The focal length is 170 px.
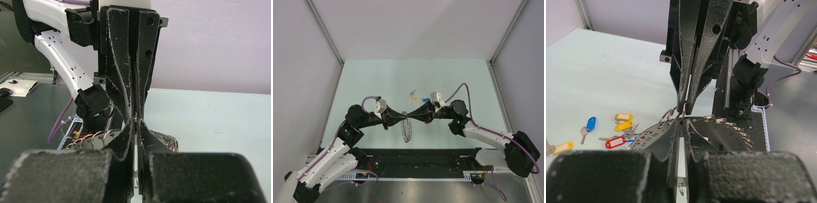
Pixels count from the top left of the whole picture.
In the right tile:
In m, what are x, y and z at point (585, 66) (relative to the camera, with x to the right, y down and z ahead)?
(-0.365, -0.137, 0.614)

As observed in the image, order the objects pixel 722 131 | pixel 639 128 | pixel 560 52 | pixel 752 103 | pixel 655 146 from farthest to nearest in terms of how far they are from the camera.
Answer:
pixel 560 52, pixel 752 103, pixel 639 128, pixel 722 131, pixel 655 146

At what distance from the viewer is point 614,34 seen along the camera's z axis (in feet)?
2.837

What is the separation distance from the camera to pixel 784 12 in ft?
1.244

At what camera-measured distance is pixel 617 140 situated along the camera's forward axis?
417 mm

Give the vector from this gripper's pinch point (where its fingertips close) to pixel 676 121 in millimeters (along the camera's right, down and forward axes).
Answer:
(-3, -2, -13)

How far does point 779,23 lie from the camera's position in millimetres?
392

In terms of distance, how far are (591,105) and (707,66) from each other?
0.442 m

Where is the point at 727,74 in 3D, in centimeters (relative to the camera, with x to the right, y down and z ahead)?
(17.8, -11.4, 66.1)

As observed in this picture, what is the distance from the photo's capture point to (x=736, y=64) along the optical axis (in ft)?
1.613

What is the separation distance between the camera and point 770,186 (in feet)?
0.100

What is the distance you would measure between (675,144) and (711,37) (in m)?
0.110

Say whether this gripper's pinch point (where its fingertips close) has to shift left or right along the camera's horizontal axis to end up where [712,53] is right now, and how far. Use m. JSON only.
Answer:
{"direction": "right", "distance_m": 0.035}

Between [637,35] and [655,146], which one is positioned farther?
[637,35]

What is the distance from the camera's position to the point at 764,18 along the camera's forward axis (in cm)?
30.3

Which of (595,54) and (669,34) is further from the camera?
(595,54)

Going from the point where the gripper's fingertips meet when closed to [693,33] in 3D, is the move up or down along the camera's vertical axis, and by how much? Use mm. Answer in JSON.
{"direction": "up", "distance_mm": 83}

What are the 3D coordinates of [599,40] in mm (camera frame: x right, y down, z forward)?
(-378, -283, 743)

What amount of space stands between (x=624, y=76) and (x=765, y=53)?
1.505 feet

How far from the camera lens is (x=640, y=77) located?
60.3cm

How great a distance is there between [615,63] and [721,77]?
41.9 cm

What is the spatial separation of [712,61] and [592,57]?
0.622m

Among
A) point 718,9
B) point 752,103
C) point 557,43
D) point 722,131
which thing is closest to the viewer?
point 718,9

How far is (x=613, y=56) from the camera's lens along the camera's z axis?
0.675 m

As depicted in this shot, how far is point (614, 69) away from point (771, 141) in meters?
0.583

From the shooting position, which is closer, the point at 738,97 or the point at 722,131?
the point at 722,131

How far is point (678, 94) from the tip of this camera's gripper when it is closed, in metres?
0.030
